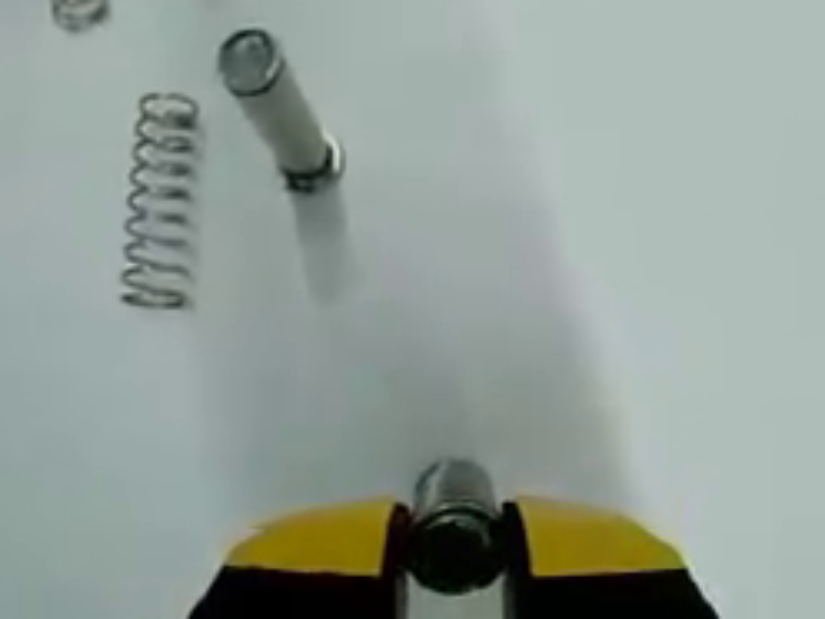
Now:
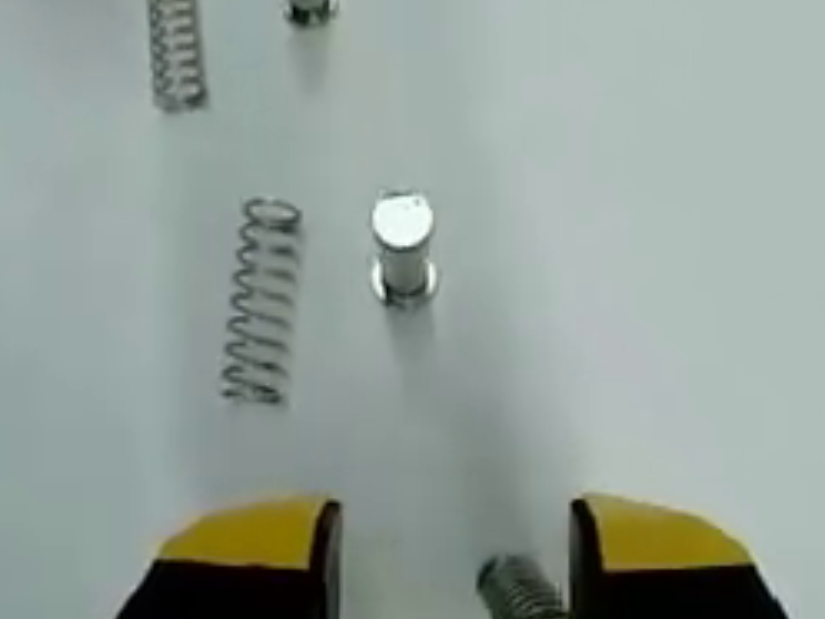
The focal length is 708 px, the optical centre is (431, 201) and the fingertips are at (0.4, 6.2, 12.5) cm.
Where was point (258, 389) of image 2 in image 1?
[159, 293]
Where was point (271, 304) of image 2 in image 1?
[170, 202]
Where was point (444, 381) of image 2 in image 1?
[356, 264]
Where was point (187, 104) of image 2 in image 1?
[89, 21]
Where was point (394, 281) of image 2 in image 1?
[294, 162]
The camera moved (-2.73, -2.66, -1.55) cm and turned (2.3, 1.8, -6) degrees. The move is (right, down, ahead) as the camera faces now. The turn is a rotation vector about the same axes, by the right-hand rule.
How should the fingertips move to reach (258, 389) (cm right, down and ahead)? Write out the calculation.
Match in image 1: (159, 293)
Lens distortion: large, but it has little effect on this depth
Without the rotation = (159, 293) rotated by (-2.3, -1.8, 6) degrees = (122, 293)
Parallax in x = 122 - 258 = -136 px
Pixels from centre = 122 - 431 = -309 px
Depth = (focal length × move right - pixels from centre × move ahead) / parallax = (708 × (-2.73) - (-309) × (-1.55)) / (-136) = (-1932.84 - 478.95) / (-136) = -2411.79 / (-136) = 17.7 cm
Right of the camera ≈ -4.5 cm
Down from the camera ≈ 4.9 cm
From the fingertips = (right, down, depth) - fingertips = (-4.5, 4.9, 17.7) - (0.4, 6.2, 12.5) = (-4.9, -1.3, 5.2) cm
Is that point where the fingertips would close? no
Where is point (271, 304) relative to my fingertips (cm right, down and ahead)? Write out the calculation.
Match in image 1: (170, 202)
Lens distortion: small
Without the rotation = (170, 202) rotated by (-2.3, -1.8, 6) degrees = (144, 202)
Parallax in x = 144 - 271 = -127 px
Pixels from centre = 144 - 431 = -287 px
Depth = (focal length × move right - pixels from centre × move ahead) / parallax = (708 × (-2.73) - (-287) × (-1.55)) / (-127) = (-1932.84 - 444.85) / (-127) = -2377.69 / (-127) = 18.7 cm
Right of the camera = (x - centre x) × depth / focal length = (271 - 431) × 18.7 / 708 = -4.2 cm
Down from the camera = (y - centre y) × depth / focal length = (304 - 201) × 18.7 / 708 = 2.7 cm
From the fingertips = (right, down, depth) - fingertips = (-4.2, 2.7, 18.7) - (0.4, 6.2, 12.5) = (-4.6, -3.5, 6.2) cm
Is that point where the fingertips would close? no
